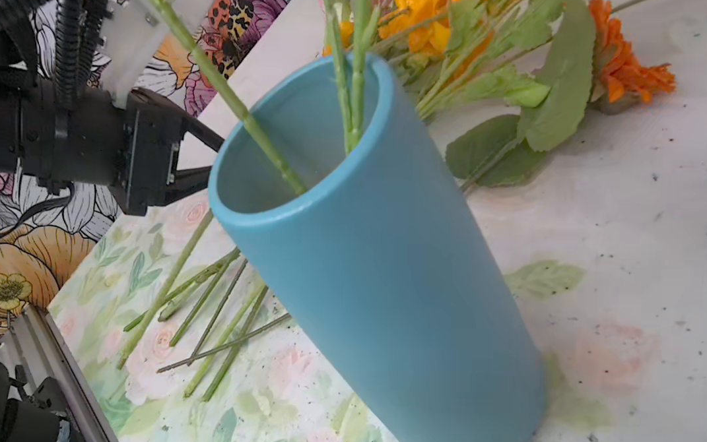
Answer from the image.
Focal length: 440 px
The spot at [252, 312] is at a depth of 16 inches.
A string stretched from the spot at [113, 370] to the spot at [492, 429] would measure 17 inches.
In camera coordinates, the spot at [155, 186] has a depth of 11 inches.
Of the spot at [636, 99] and the spot at [492, 429], the shallower in depth is the spot at [492, 429].
The depth of the spot at [113, 370] is 18 inches.
Comparing the spot at [492, 59] and the spot at [595, 176], the smaller distance from the camera belongs to the spot at [595, 176].
The distance from the spot at [252, 312] to the spot at [155, 186] is 6 inches.
